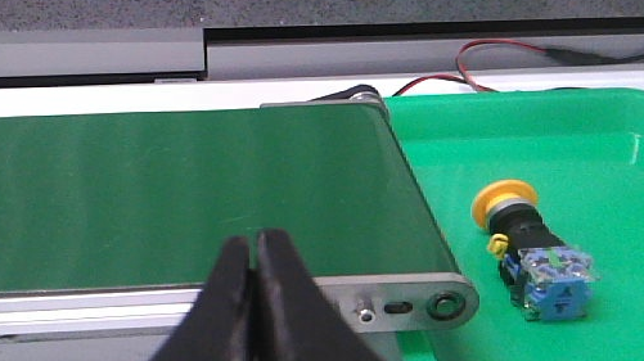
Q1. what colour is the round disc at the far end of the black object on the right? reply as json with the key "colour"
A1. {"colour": "orange"}

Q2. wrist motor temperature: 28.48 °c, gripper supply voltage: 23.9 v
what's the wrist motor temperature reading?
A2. 28.48 °c

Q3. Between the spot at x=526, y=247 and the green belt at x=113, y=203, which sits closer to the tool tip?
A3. The closer one is the green belt.

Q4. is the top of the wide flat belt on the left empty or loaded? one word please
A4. empty

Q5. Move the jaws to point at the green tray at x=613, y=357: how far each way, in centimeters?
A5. Shift 16.9 cm right and 14.6 cm down.

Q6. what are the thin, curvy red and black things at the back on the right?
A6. wires

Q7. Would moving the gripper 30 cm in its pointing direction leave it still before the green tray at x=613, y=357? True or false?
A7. false

